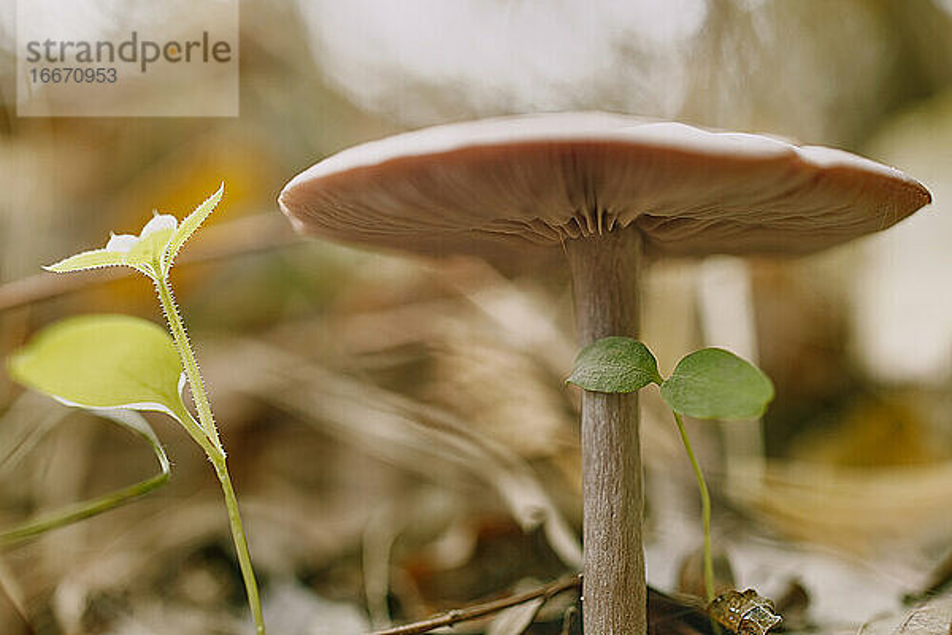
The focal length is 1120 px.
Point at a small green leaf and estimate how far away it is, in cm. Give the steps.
Position in the image: (103, 364)
Endpoints: (13, 354), (181, 373)
Size in the image = sqrt((181 - 13)^2 + (373 - 354)^2) = 169 px
True size ≈ 1.3 cm
Distance from the camera = focal length * true size / size in the image = 1120 * 1.3 / 169 = 8.6 cm
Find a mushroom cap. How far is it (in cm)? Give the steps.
Position in the image: (594, 189)
Endpoints: (284, 189), (927, 194)
Size in the image = sqrt((927 - 284)^2 + (194 - 189)^2) = 643 px
True size ≈ 4.9 cm
Distance from the camera = focal length * true size / size in the image = 1120 * 4.9 / 643 = 8.5 cm
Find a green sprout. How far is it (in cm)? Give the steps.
Position in the image: (683, 394)
Endpoints: (610, 337), (756, 416)
Size in the image = sqrt((756 - 610)^2 + (416 - 337)^2) = 166 px
True size ≈ 1.4 cm
Distance from the camera = focal length * true size / size in the image = 1120 * 1.4 / 166 = 9.4 cm
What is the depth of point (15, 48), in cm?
13.4
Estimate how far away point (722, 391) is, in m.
0.091
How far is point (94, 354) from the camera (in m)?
0.087
